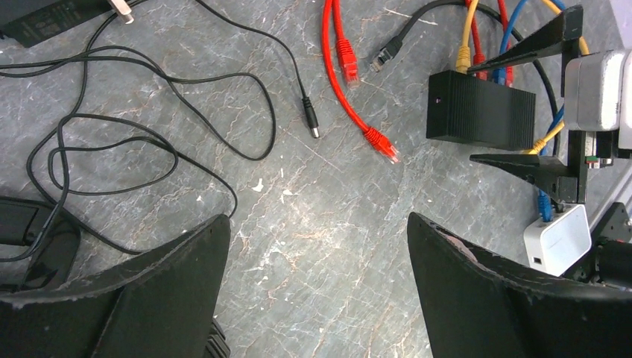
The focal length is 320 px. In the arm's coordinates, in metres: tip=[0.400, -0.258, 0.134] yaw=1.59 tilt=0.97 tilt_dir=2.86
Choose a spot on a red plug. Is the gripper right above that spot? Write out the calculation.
Red plug: at (347, 60)
Spot straight below the gripper: (257, 206)
Gap right in the image ≈ 0.076 m
Gap up in the image ≈ 0.127 m
Image right, in the arm's axes = (cos(yaw), sin(yaw)) = (cos(1.59), sin(1.59)) = (-0.019, 1.000)
Image up, in the arm's axes = (-sin(yaw), cos(yaw)) = (-1.000, -0.019)
Move = gap right × image right + gap up × image up = 0.076 × (-0.019, 1.000) + 0.127 × (-1.000, -0.019) = (-0.128, 0.074) m
New position = tip + move = (0.400, -0.258) + (-0.128, 0.074) = (0.272, -0.184) m
Distance to move = √((-0.128)² + 0.074²) = 0.148 m
Lined up (within 0.02 m)? 0.148 ≥ 0.02, so no
